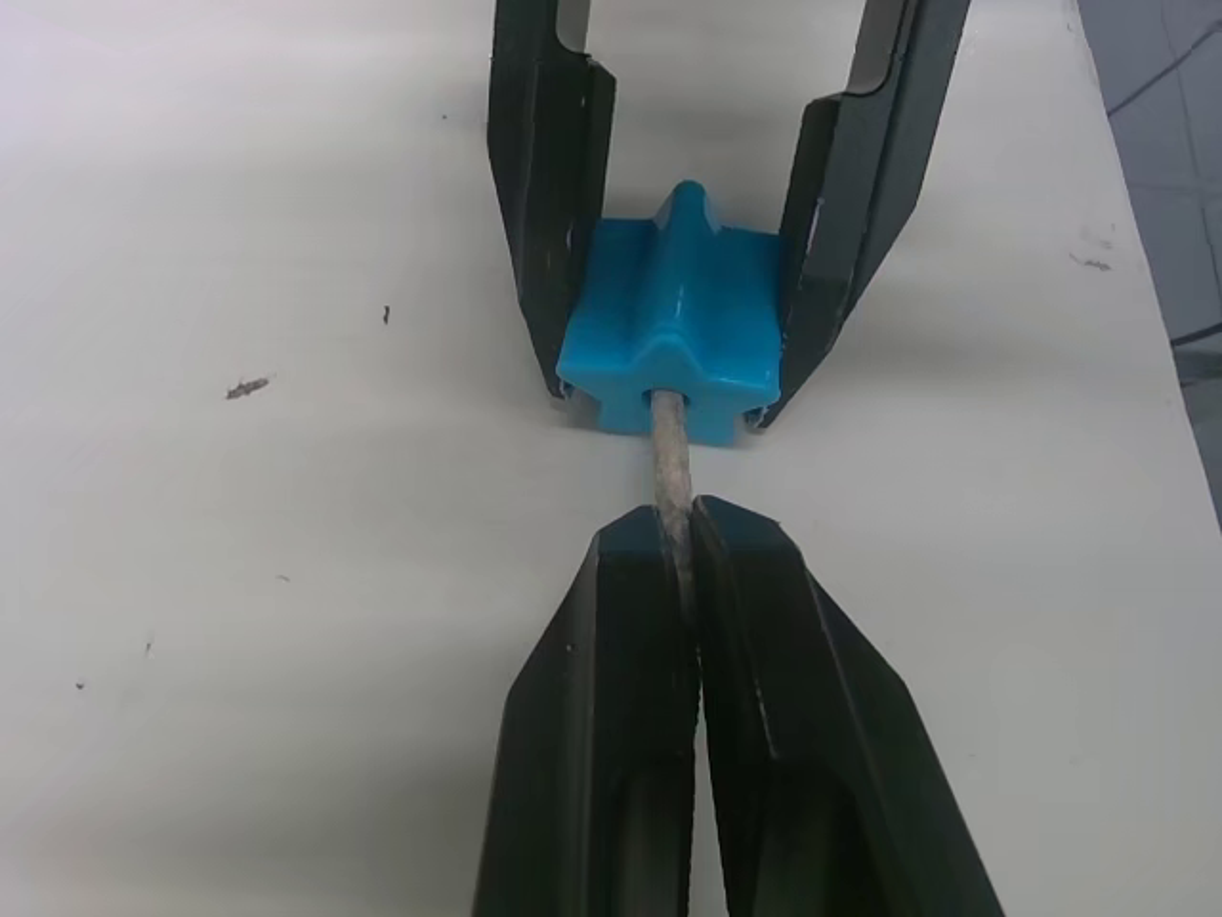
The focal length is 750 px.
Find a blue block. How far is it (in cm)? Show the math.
Location: (673, 308)
Edges: (581, 297), (777, 323)
Size in pixels = √((777 − 581)² + (323 − 297)²) = 198 px
Actual size ≈ 2.8 cm
Distance = focal length × actual size / size in pixels = 750 × 2.8 / 198 = 10.6 cm
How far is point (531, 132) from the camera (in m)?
0.099
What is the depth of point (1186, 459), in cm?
11.4
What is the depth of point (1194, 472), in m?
0.113
